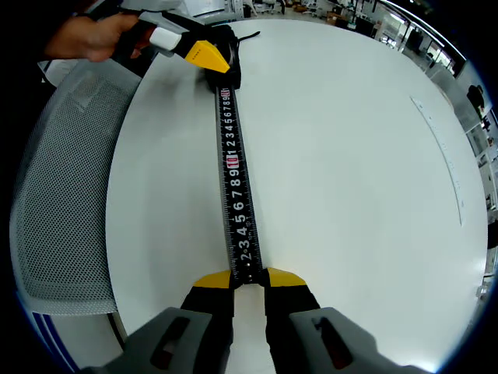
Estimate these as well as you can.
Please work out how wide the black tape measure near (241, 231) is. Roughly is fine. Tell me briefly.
The black tape measure near (241, 231) has a width of 23 mm.
